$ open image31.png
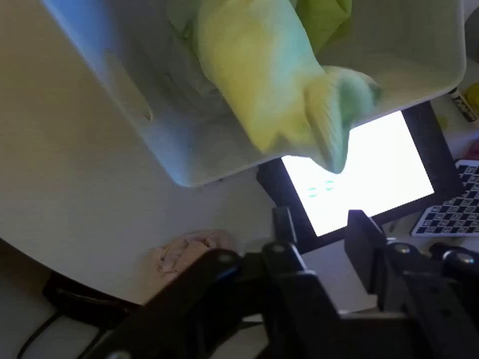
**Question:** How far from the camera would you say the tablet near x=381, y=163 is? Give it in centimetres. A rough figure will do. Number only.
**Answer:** 59

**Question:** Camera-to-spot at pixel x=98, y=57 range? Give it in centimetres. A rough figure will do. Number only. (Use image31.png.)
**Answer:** 42

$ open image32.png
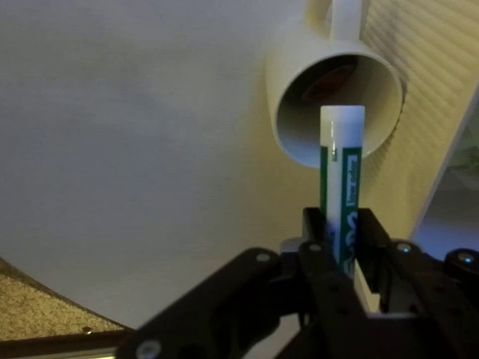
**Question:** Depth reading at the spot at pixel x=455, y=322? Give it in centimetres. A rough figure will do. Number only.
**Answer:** 8

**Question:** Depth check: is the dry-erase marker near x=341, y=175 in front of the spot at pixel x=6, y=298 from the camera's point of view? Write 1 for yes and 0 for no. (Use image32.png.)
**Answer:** 1

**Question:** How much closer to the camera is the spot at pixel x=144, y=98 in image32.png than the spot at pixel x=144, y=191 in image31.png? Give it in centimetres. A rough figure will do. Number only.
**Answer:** 38

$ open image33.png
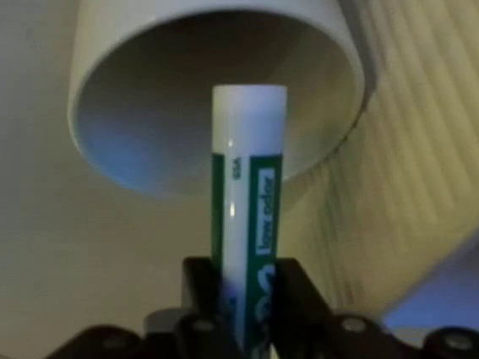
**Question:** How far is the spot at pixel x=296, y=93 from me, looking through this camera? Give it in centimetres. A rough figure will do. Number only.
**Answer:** 20

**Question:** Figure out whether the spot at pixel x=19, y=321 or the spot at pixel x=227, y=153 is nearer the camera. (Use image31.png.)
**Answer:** spot at pixel x=227, y=153

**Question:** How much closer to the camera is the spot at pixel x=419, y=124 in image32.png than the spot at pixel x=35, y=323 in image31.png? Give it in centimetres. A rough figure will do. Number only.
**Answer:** 72

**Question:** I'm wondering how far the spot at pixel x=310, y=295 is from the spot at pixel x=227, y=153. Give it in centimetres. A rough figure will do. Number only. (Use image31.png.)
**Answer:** 42

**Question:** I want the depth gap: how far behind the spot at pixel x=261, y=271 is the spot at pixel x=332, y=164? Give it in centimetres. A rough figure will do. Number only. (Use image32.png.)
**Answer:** 4

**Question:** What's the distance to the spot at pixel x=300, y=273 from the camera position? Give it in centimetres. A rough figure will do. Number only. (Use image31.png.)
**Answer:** 10

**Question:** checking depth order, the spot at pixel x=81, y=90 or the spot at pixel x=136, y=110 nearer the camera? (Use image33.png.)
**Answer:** spot at pixel x=81, y=90

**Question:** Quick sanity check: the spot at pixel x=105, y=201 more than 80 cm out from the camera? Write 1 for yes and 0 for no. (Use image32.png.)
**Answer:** 0

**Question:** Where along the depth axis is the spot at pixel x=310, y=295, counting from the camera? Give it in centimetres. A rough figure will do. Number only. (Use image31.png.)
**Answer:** 9

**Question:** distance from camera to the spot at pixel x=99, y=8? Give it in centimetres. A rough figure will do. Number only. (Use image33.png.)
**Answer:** 16

